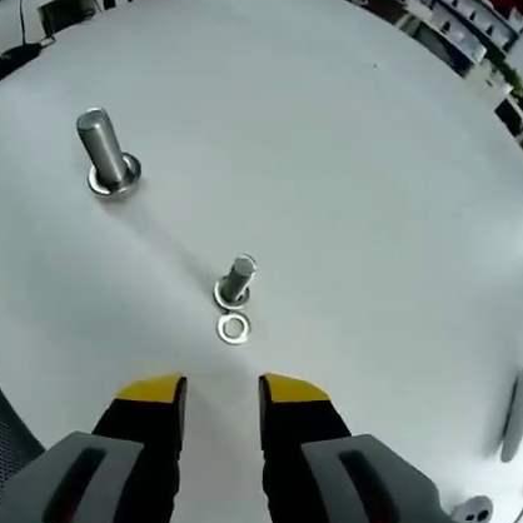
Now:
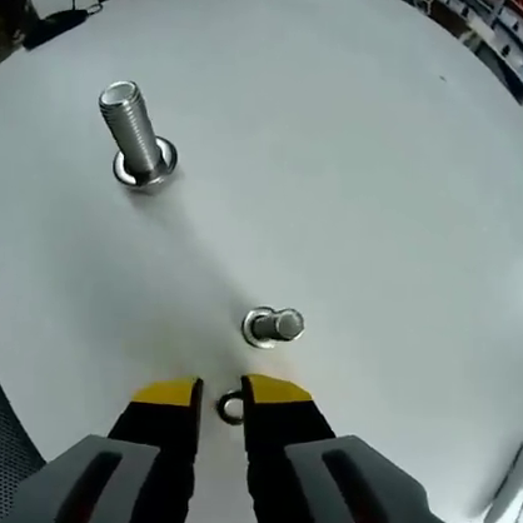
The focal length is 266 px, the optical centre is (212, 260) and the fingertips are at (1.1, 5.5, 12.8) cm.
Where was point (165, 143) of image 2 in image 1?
[130, 157]
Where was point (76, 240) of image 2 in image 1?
[61, 249]
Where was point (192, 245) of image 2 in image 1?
[163, 244]
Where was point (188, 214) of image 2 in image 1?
[156, 216]
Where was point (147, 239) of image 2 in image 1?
[122, 240]
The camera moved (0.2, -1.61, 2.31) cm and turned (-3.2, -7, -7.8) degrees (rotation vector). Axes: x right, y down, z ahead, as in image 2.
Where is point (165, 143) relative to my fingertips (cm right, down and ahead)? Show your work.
Same point in image 1: (130, 157)
Lens distortion: too large to triangulate
Depth by eye ≈ 14.1 cm
Right of the camera ≈ -2.7 cm
Down from the camera ≈ -6.7 cm
From the fingertips = (right, down, depth) - fingertips = (-2.7, -6.7, 14.1) - (1.1, 5.5, 12.8) = (-3.8, -12.2, 1.3) cm
Would the fingertips close on that exact spot? no
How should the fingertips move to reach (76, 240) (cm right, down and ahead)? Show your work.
Same point in image 1: (61, 249)
Lens distortion: too large to triangulate
Depth by eye ≈ 14.4 cm
Right of the camera ≈ -8.1 cm
Down from the camera ≈ -1.2 cm
From the fingertips = (right, down, depth) - fingertips = (-8.1, -1.2, 14.4) - (1.1, 5.5, 12.8) = (-9.2, -6.7, 1.6) cm
Would the fingertips close on that exact spot? no
